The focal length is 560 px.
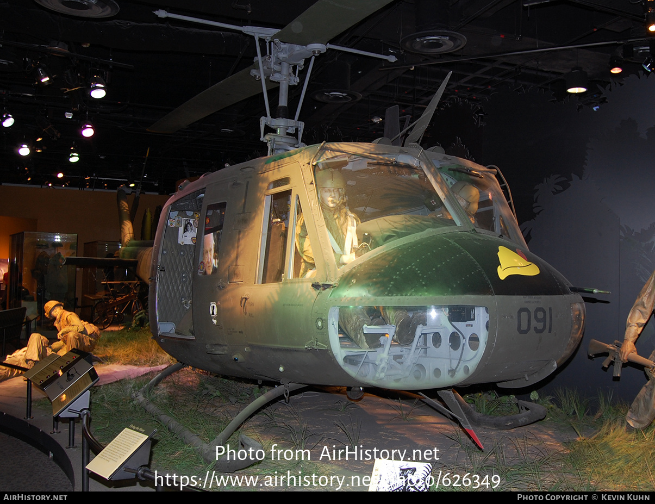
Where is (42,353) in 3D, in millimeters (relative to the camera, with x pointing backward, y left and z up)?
(-7781, 3955, -1409)

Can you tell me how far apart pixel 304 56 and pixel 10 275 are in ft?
39.0

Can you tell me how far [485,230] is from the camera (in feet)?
13.5

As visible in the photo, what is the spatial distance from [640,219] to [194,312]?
14.0 feet

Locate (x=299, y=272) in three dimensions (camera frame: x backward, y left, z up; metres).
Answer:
(-4.06, 0.20, -0.15)

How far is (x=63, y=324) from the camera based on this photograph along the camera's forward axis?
29.4ft

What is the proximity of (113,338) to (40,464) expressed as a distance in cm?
663

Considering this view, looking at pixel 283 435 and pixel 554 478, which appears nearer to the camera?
pixel 554 478

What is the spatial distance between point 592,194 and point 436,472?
3.40 metres

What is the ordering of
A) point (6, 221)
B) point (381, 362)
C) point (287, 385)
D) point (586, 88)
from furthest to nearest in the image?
1. point (6, 221)
2. point (586, 88)
3. point (287, 385)
4. point (381, 362)

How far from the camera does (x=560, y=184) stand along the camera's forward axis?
19.9 feet

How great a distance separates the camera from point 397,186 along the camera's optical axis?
15.1 ft

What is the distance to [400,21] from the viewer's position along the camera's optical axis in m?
7.57

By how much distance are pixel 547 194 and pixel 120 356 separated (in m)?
7.11

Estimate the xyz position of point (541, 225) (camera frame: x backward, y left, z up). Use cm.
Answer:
(-622, -237, 29)

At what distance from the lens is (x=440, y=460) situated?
4.25 m

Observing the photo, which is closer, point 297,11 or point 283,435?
point 283,435

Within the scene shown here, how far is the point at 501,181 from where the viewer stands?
7074 mm

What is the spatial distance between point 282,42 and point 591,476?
4306mm

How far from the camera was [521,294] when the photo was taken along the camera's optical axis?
3488mm

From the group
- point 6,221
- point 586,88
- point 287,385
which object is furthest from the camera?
point 6,221

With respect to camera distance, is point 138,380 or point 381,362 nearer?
point 381,362

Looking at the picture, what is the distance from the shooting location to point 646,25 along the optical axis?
5.50 m
